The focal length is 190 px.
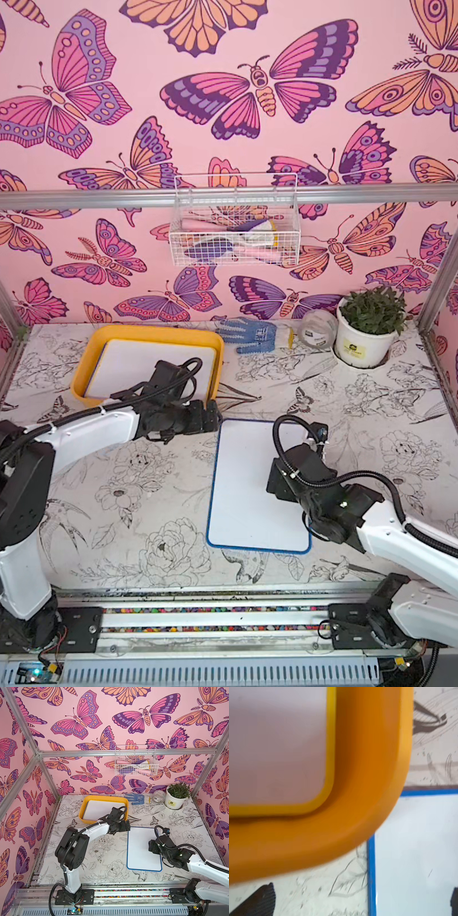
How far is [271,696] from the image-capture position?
13.3 centimetres

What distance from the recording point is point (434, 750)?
18.0 cm

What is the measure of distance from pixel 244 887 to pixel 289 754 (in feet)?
0.29

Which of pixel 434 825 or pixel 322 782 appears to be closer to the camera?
pixel 322 782

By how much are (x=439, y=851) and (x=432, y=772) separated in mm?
77

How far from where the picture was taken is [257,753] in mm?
132

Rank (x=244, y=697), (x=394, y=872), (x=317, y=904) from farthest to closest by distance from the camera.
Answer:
1. (x=394, y=872)
2. (x=317, y=904)
3. (x=244, y=697)

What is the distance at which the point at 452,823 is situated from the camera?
191 millimetres

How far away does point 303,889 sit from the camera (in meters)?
0.15

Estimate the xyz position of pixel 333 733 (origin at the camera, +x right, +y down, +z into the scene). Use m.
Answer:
(-0.007, -0.050, 0.146)

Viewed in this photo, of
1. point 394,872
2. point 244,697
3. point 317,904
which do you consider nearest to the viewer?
point 244,697

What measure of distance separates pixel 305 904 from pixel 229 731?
12.4 centimetres

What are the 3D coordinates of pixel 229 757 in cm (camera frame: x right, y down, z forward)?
(-7.1, -2.7, 12.7)

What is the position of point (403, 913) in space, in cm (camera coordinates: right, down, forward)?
(5.7, 9.8, 17.5)

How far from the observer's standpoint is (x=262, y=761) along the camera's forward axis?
133 millimetres

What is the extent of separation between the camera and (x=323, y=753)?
145mm

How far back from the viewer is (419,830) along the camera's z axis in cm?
17.7

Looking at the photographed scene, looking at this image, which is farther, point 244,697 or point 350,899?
point 350,899

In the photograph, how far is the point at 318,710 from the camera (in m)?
0.14

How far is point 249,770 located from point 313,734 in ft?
0.16

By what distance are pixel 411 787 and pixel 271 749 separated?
0.12m

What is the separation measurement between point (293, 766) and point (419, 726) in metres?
0.12

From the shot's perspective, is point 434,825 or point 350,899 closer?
point 350,899
